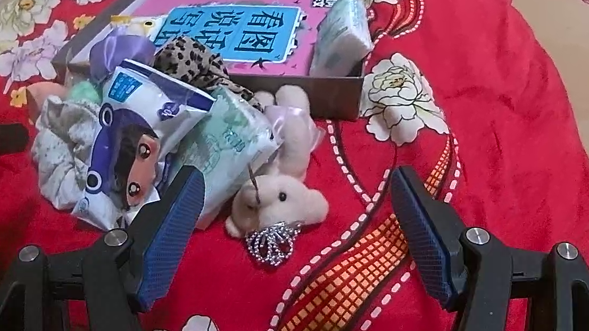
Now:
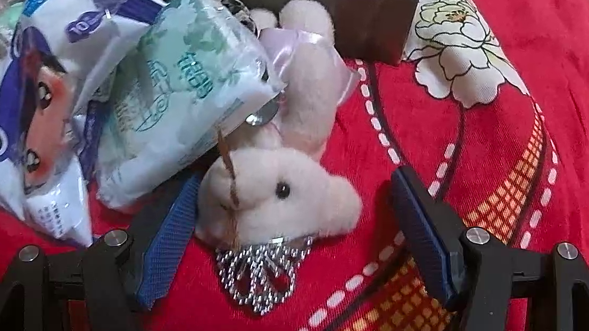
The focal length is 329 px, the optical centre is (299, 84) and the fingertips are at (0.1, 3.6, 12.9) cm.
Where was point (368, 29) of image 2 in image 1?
[333, 101]
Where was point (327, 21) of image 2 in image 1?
[305, 99]
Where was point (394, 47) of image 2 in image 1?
[351, 110]
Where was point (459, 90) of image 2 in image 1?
[394, 135]
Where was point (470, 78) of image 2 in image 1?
[401, 126]
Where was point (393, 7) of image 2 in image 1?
[347, 86]
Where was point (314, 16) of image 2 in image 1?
[297, 96]
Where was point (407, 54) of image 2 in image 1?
[362, 112]
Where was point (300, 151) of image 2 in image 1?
[291, 176]
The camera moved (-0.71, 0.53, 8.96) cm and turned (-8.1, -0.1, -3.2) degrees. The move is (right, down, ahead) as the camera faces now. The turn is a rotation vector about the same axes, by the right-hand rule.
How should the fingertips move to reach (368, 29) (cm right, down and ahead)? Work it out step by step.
Same point in image 1: (333, 101)
Lens distortion: small
Without the rotation = (333, 101) rotated by (8.1, 0.1, 3.2) degrees = (334, 56)
Parallax in x = 334 - 368 = -34 px
Pixels from centre = 334 - 299 = 35 px
Depth = (focal length * move right - pixels from centre * move ahead) / parallax = (329 * (-0.71) - 35 * 8.96) / (-34) = (-233.59 - 313.6) / (-34) = -547.19 / (-34) = 16.1 cm
Right of the camera = (x - centre x) * depth / focal length = (368 - 299) * 16.1 / 329 = 3.4 cm
Down from the camera = (y - centre y) * depth / focal length = (29 - 84) * 16.1 / 329 = -2.7 cm
From the fingertips = (right, down, depth) - fingertips = (3.4, -2.7, 16.1) - (0.1, 3.6, 12.9) = (3.3, -6.3, 3.2) cm
Would the fingertips close on that exact spot? no
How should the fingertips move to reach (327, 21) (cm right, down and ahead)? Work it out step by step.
Same point in image 1: (305, 99)
Lens distortion: small
Without the rotation = (305, 99) rotated by (8.1, 0.1, 3.2) degrees = (306, 53)
Parallax in y = 53 - 21 = 32 px
Pixels from centre = 53 - 84 = -31 px
Depth = (focal length * move down - pixels from centre * move ahead) / parallax = (329 * 0.53 - (-31) * 8.96) / 32 = (174.37 - (-277.76)) / 32 = 452.13 / 32 = 14.1 cm
Right of the camera = (x - centre x) * depth / focal length = (327 - 299) * 14.1 / 329 = 1.2 cm
Down from the camera = (y - centre y) * depth / focal length = (21 - 84) * 14.1 / 329 = -2.7 cm
From the fingertips = (right, down, depth) - fingertips = (1.2, -2.7, 14.1) - (0.1, 3.6, 12.9) = (1.1, -6.3, 1.2) cm
Would the fingertips close on that exact spot? no
